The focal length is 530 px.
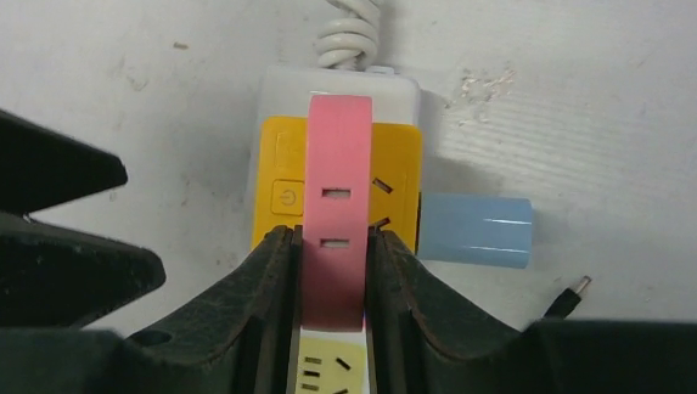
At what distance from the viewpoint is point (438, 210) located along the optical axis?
21.2 centimetres

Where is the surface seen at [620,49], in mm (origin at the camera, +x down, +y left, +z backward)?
(-68, -125, -239)

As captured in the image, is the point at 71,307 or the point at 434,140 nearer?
the point at 71,307

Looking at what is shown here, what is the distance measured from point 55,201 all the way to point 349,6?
17.6 centimetres

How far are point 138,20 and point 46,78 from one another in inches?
3.65

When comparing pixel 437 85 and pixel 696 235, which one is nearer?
pixel 696 235

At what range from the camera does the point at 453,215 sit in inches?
8.33

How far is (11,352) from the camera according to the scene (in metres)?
0.03

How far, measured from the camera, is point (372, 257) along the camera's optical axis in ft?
0.42

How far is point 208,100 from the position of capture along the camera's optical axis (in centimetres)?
32.6

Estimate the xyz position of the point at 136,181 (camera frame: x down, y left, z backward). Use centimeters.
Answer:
(-1.0, 13.9, -34.6)

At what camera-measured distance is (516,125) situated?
25.6 cm

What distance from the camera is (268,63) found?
310mm

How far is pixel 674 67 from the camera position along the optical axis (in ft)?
0.76

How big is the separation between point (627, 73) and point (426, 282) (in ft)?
0.63

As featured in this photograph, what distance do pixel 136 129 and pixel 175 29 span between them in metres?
0.07

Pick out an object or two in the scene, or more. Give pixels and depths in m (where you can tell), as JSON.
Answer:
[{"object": "short white cord", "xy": [354, 9]}, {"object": "thin black cable", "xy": [572, 296]}, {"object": "pink plug block", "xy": [338, 174], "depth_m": 0.132}]

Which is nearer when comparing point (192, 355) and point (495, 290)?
point (192, 355)
